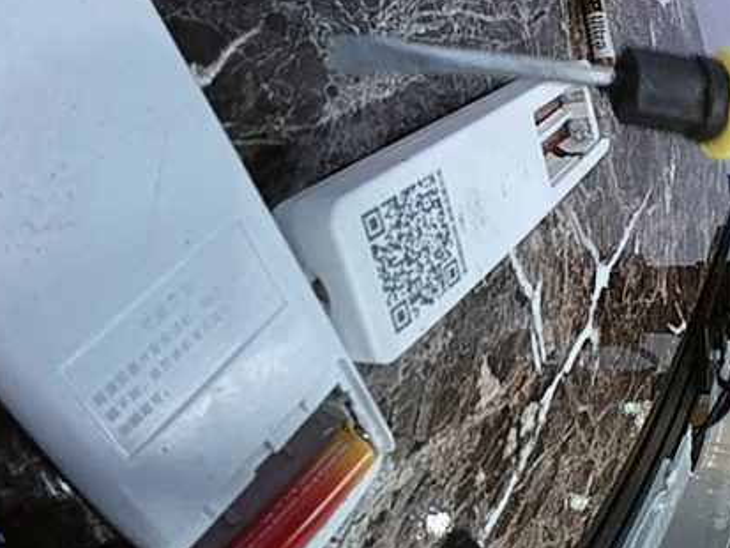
Say whether the surface at [244, 460] is located less than 200 mm from the camera that shot this.
Yes.

Can you measure the surface at [244, 460] to the surface at [534, 235]? (Unit: mm)
About 144 mm.

Which is farther from the spot the photo was taken from, the surface at [29, 501] or the surface at [311, 483]?
The surface at [311, 483].

how far away is the surface at [524, 495] from the camera in this shot
(Unit: mm)
About 210 mm.

How far is the surface at [237, 20] from me, looking through this camera? (Unit: mm)
About 116 mm.

Please report the distance between the lens and the surface at [534, 235]. (Unit: mm)
About 208 mm.

